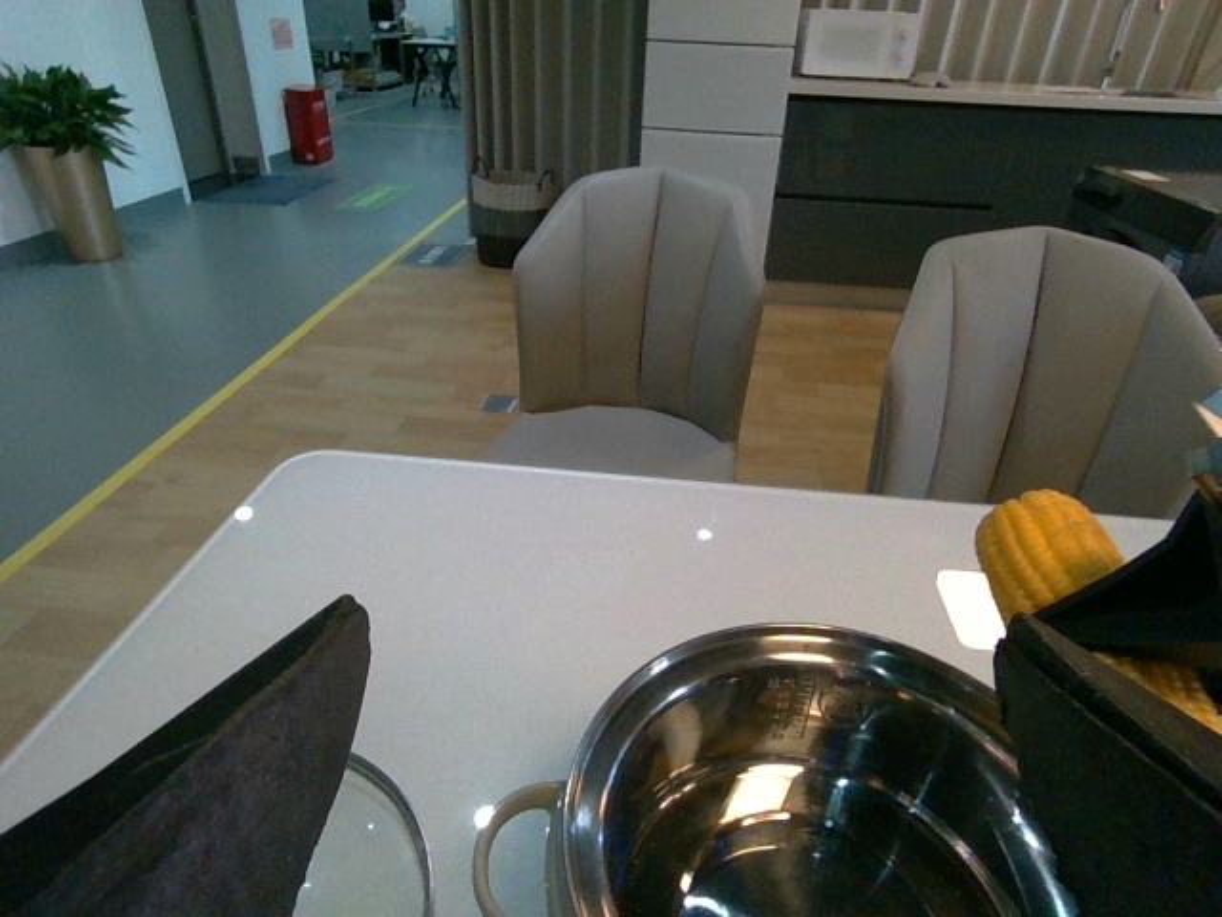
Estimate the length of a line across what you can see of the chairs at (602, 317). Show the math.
Physical size: about 45.5 cm
Edge pixels: (515, 307), (756, 337)
Size in pixels = sqrt((756 - 515)^2 + (337 - 307)^2) = 243 px
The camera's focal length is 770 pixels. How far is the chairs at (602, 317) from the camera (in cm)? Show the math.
Depth = focal length * physical size / size in pixels = 770 * 45.5 / 243 = 144.2 cm
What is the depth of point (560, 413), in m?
1.562
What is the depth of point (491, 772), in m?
0.493
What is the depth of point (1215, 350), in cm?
103.2
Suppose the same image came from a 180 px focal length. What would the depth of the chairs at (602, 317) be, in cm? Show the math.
Depth = focal length * physical size / size in pixels = 180 * 45.5 / 243 = 33.7 cm
